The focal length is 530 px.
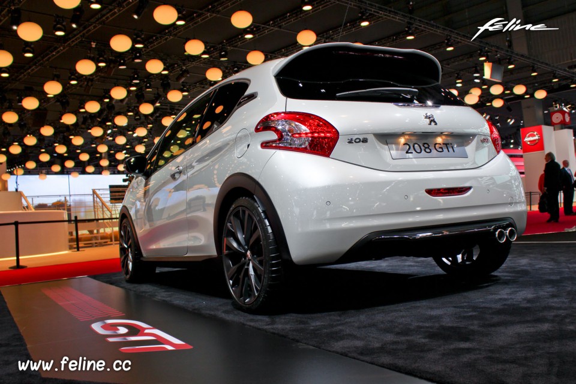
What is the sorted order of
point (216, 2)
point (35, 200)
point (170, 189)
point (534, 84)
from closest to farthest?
point (170, 189) → point (216, 2) → point (534, 84) → point (35, 200)

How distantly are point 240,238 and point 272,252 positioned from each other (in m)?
0.38

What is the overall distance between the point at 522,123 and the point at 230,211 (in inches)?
1436

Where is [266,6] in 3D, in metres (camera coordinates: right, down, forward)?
(-0.60, -5.24, 14.88)

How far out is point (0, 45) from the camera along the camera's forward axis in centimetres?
1302

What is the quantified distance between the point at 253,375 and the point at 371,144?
1.37 m

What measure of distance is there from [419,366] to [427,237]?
1.00 m

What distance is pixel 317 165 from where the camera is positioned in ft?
8.71

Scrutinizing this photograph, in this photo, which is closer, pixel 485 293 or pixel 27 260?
pixel 485 293

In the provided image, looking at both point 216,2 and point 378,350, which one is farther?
point 216,2

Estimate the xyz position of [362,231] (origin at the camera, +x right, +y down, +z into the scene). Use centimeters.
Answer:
(38, 20, 266)

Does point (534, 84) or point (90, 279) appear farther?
point (534, 84)

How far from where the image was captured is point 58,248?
1312 centimetres

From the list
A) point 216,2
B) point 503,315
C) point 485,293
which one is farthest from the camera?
point 216,2

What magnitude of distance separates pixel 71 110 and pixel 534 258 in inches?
980

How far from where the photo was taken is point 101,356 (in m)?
2.40

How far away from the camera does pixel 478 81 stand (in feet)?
81.5

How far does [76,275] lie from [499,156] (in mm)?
5437

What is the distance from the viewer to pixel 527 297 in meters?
2.97

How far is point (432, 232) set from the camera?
2.78 meters

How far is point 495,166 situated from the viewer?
308cm

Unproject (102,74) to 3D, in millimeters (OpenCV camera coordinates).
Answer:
(-6014, -3811, 17094)

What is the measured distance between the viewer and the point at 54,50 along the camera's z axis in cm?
1672
